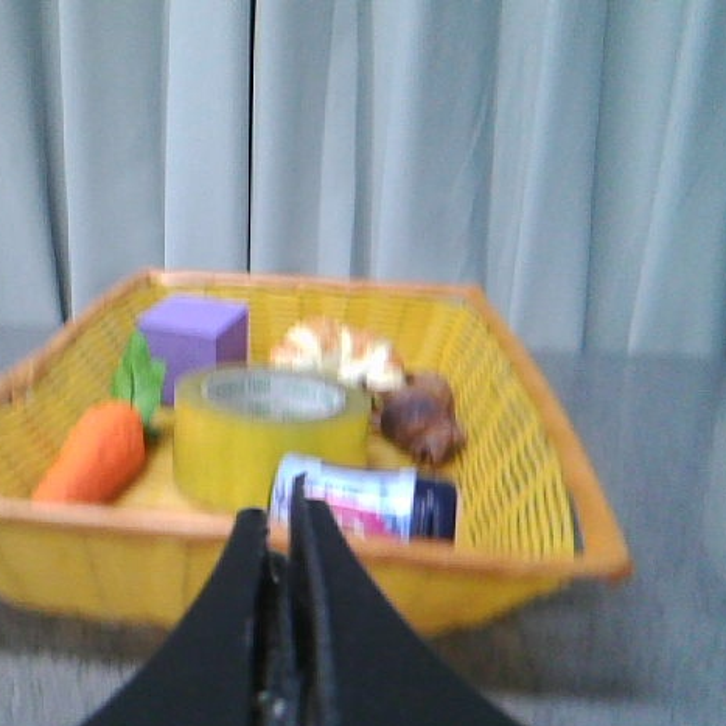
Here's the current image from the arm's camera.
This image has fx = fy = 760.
Input: Can you tell if the yellow basket seen at x=148, y=555 is to the right of your hand?
Output: No
Input: The yellow basket seen at x=148, y=555 is fixed. To meet it, should the toy carrot seen at x=104, y=451 go farther from the camera or closer to the camera? Reply with one of those two words.
Output: Closer
Input: Which way should the gripper move sideways to line up with the toy carrot seen at x=104, y=451, left or right?
Output: Left
